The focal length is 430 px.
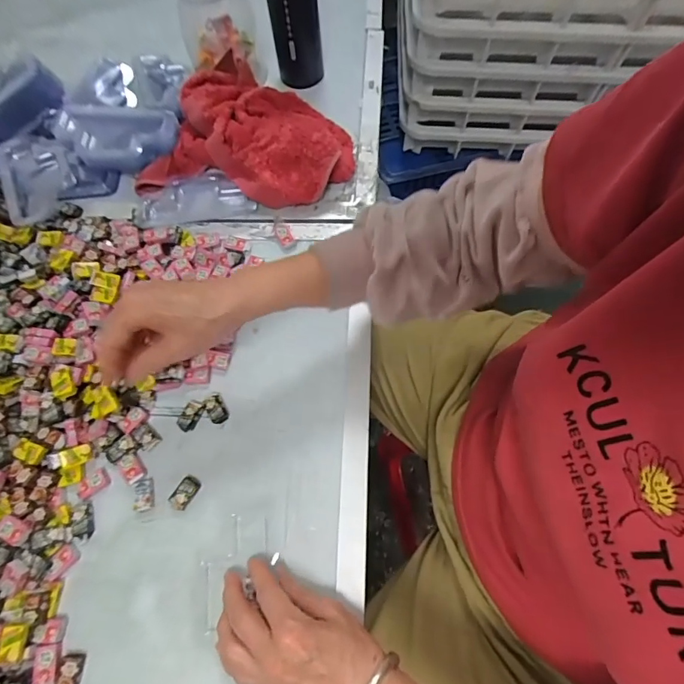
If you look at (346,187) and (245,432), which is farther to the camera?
(346,187)

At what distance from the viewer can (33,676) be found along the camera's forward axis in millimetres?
337

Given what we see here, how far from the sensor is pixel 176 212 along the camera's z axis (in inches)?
20.96

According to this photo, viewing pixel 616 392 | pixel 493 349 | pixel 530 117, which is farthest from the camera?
pixel 530 117

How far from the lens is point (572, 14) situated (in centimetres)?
60.3

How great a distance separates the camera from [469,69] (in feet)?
2.20

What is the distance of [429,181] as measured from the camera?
848 millimetres

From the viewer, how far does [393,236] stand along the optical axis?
34.0 cm

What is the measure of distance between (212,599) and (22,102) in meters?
0.67

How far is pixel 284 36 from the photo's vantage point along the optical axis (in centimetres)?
54.5

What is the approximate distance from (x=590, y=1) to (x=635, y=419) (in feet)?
2.15

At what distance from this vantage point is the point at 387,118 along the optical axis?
2.952 ft

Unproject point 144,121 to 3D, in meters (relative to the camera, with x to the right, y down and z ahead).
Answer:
(-0.245, -0.274, 0.533)

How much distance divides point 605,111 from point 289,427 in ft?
1.10

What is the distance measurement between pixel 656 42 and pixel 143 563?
3.080 feet

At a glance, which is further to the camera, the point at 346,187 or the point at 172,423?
the point at 346,187

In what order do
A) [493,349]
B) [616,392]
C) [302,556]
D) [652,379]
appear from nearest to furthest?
1. [652,379]
2. [616,392]
3. [302,556]
4. [493,349]

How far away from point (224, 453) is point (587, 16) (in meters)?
0.75

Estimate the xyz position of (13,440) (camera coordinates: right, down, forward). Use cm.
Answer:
(-30.6, 9.2, 40.0)

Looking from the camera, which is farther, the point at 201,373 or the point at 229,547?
the point at 201,373

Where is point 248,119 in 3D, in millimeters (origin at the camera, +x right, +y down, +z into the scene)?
(-116, -276, 533)

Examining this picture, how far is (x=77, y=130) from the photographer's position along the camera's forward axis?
520 mm

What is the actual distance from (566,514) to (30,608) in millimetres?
415
